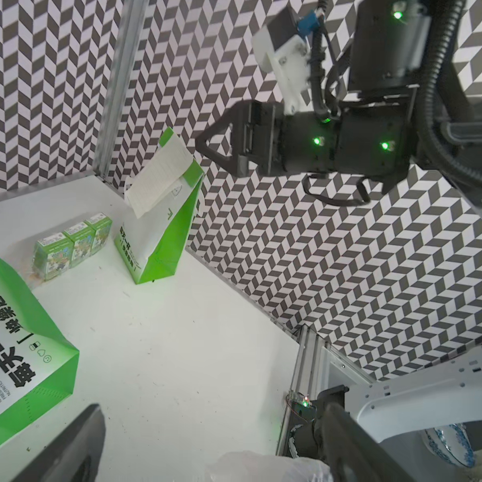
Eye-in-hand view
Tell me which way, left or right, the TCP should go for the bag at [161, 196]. Left for the bag at [161, 196].
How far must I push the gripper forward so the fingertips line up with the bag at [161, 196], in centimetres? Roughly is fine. Looks like 38 cm.
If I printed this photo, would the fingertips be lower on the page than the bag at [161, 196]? Yes.
